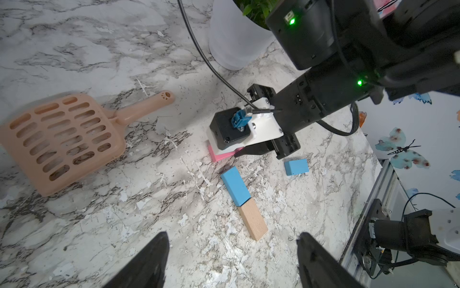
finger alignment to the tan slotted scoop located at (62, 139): Left by 191 mm; up by 13 mm
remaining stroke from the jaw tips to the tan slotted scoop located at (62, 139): 103 mm
